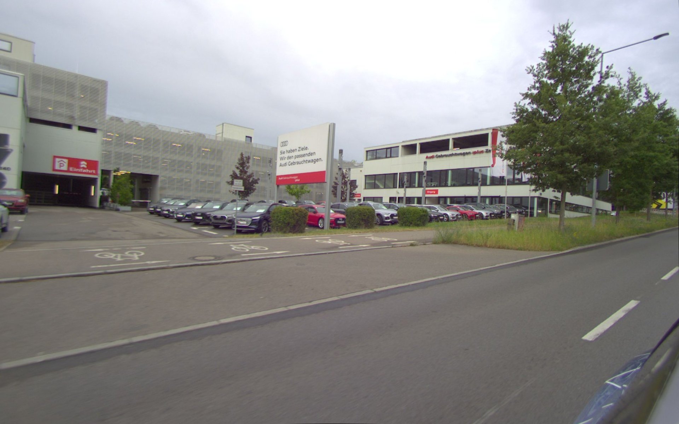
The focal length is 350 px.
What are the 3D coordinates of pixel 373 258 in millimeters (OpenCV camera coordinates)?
(1079, 1335, 9728)

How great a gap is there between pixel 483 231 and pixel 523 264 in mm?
3752

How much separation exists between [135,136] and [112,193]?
9.93 metres

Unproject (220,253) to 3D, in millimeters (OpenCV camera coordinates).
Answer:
(-2929, 1129, 9003)

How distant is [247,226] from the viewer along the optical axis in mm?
18853

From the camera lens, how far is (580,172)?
18.3m

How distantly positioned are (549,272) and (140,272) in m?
9.20

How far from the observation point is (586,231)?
1798 centimetres

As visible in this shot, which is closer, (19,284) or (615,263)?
(19,284)

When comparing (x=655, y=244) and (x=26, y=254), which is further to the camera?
(x=655, y=244)

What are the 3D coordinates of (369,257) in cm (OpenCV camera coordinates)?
(96, 133, 984)

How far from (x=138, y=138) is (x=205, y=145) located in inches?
395

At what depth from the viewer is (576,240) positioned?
1503cm

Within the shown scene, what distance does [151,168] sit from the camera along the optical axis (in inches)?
2110

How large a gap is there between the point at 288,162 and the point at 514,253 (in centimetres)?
1615

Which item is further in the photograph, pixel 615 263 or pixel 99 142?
pixel 99 142

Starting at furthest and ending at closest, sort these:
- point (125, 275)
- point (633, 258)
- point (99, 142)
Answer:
point (99, 142) > point (633, 258) > point (125, 275)

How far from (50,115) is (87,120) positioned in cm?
398

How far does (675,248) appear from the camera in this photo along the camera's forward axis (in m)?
14.3

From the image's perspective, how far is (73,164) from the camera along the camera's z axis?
47.6 metres

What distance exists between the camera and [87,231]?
16235 millimetres

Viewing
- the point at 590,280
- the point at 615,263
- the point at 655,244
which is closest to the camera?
the point at 590,280

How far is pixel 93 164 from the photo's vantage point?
4898 centimetres
